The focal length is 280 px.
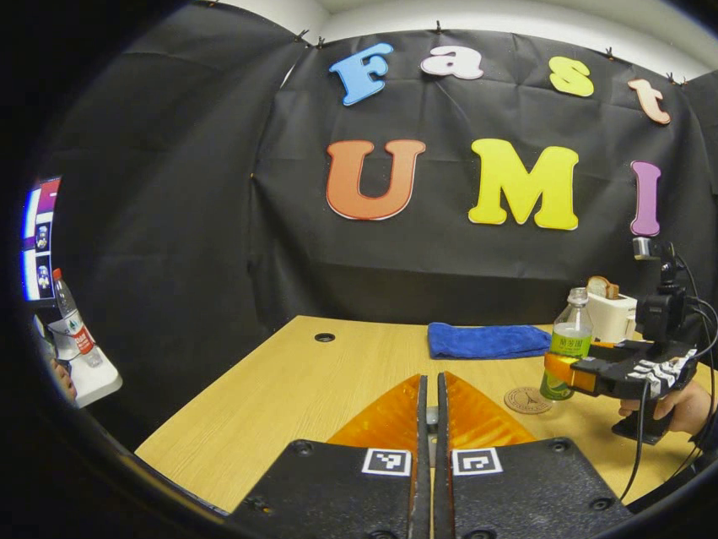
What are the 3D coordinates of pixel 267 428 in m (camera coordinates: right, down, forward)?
(-0.157, 0.261, 0.322)

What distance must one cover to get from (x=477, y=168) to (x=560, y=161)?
0.274 metres

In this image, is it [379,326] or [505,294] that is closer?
[505,294]

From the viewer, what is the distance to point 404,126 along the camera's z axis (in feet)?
2.517

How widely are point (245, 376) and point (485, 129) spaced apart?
97.1 cm

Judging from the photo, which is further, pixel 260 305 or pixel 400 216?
pixel 260 305

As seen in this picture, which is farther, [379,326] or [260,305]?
[260,305]

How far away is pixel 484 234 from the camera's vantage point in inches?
27.06

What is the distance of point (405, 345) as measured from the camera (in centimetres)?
63.2

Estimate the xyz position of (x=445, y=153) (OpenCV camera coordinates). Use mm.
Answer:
(243, -405, 721)

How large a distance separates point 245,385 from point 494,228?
0.751m

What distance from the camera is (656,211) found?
43.7 centimetres

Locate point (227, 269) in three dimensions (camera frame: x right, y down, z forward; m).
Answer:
(-0.435, 0.002, 0.807)

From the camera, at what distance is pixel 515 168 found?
0.643 m

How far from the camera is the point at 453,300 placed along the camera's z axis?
72.5 centimetres

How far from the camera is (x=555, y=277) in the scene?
0.618m

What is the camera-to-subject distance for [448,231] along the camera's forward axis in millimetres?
720

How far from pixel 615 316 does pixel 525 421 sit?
375 millimetres

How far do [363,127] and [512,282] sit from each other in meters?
0.753

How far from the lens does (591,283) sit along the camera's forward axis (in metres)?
0.519

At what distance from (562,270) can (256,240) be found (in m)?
0.976
